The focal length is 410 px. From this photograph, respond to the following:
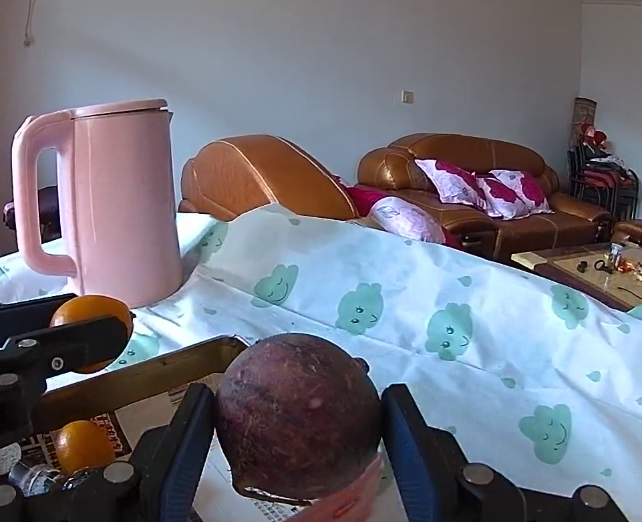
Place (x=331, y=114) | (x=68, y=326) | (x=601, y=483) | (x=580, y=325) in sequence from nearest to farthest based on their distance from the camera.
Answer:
(x=68, y=326), (x=601, y=483), (x=580, y=325), (x=331, y=114)

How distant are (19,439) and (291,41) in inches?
104.75

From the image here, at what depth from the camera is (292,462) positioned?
3.57 inches

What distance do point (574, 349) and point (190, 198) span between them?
1.86 m

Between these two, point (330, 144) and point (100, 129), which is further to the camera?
point (330, 144)

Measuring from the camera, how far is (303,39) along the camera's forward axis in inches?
92.56

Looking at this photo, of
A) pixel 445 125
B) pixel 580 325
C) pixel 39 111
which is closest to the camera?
pixel 580 325

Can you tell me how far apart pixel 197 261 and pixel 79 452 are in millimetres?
326

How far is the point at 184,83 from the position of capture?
2.12 meters

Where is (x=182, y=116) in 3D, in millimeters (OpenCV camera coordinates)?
(-789, -849, 2188)

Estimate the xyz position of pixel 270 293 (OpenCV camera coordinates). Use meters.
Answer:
(-0.054, 0.035, 0.436)

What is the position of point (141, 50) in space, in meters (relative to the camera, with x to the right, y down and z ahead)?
(-0.985, -1.206, 1.934)

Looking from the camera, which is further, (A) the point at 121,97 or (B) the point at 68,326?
(A) the point at 121,97

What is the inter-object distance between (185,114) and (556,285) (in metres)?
2.27

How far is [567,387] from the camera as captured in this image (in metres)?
0.29

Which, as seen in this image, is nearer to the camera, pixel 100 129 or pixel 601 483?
pixel 601 483

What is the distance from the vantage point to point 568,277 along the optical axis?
149.0cm

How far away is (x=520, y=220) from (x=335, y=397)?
2.73 meters

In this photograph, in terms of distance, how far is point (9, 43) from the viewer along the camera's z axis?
4.987 feet

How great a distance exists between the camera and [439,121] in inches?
118.16

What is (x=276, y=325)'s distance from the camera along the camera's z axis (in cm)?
38.6

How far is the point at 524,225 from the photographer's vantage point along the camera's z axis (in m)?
2.44

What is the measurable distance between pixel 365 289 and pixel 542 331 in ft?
0.60
